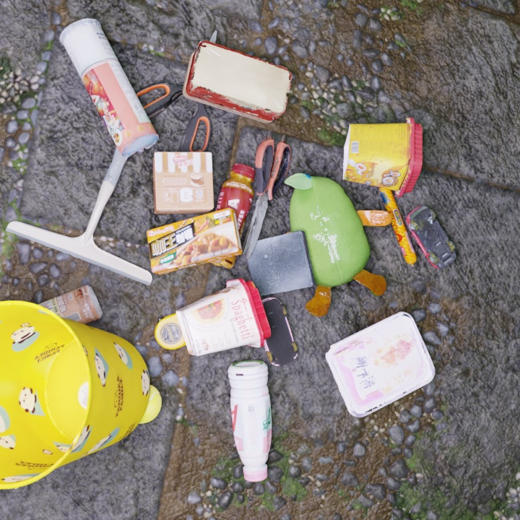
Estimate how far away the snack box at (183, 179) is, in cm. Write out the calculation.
Opposite edges: (183, 151), (183, 214)
True span across the view: about 10.4 cm
Span in pixels = 214 - 151 = 63 px
Focal length: about 660 px
Distance = focal length * true span / span in pixels = 660 * 10.4 / 63 = 109.0 cm
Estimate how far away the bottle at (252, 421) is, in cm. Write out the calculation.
Opposite edges: (246, 360), (256, 482)
True span across the view: about 20.7 cm
Span in pixels = sqrt((256 - 246)^2 + (482 - 360)^2) = 122 px
Distance = focal length * true span / span in pixels = 660 * 20.7 / 122 = 112.0 cm
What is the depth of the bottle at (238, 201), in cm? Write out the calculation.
Opposite edges: (237, 163), (240, 233)
True span across the view: about 12.0 cm
Span in pixels = sqrt((240 - 237)^2 + (233 - 163)^2) = 70 px
Distance = focal length * true span / span in pixels = 660 * 12.0 / 70 = 113.1 cm
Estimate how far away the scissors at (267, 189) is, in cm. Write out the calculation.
Opposite edges: (263, 140), (248, 258)
True span across the view: about 20.1 cm
Span in pixels = sqrt((263 - 248)^2 + (258 - 140)^2) = 119 px
Distance = focal length * true span / span in pixels = 660 * 20.1 / 119 = 111.5 cm
